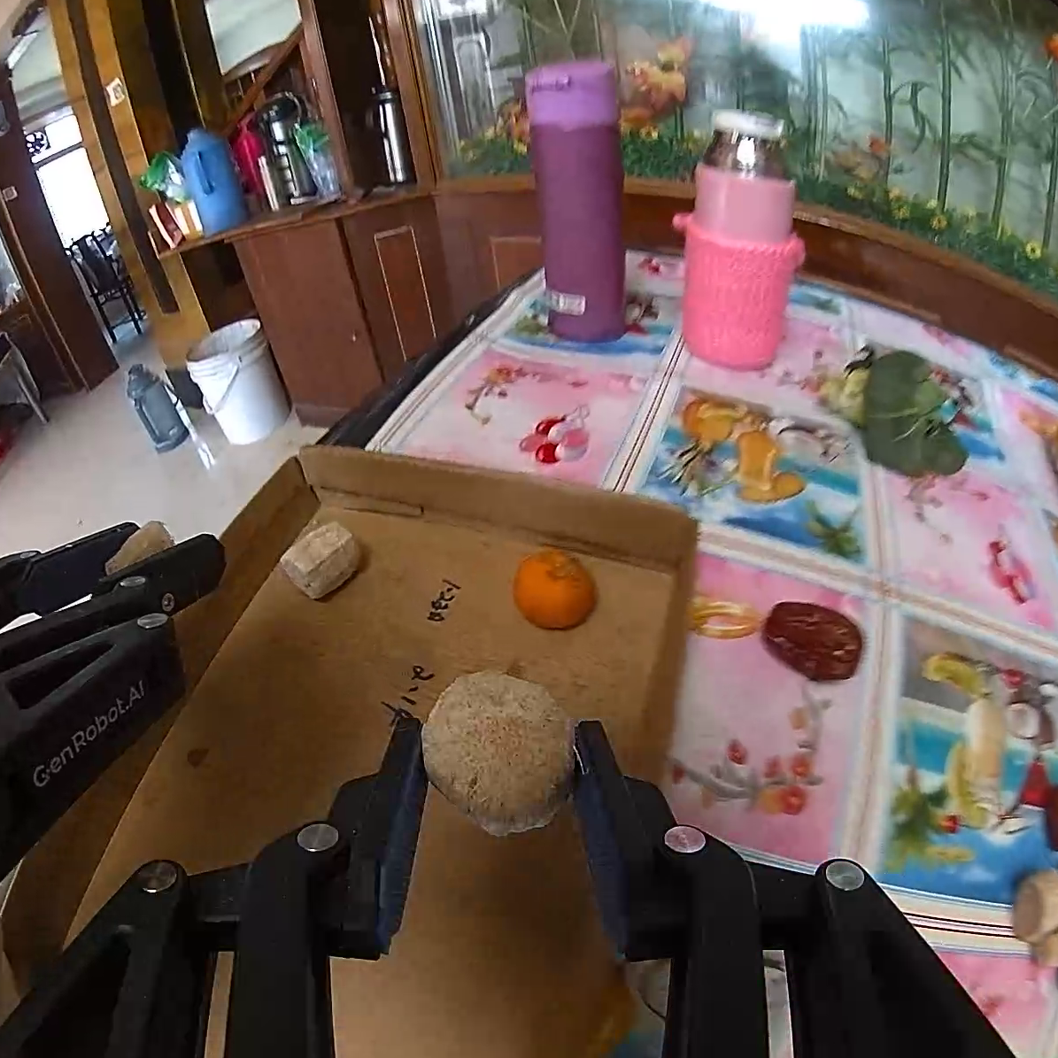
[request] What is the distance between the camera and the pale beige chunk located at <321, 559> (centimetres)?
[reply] 23.3 centimetres
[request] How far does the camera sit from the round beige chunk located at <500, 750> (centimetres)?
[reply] 10.3 centimetres
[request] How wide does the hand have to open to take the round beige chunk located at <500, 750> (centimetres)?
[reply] 3.5 centimetres
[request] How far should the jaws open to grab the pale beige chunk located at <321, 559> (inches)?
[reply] 1.4 inches
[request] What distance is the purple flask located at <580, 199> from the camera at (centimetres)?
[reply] 29.6 centimetres
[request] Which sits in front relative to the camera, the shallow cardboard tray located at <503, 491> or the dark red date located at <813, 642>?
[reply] The dark red date
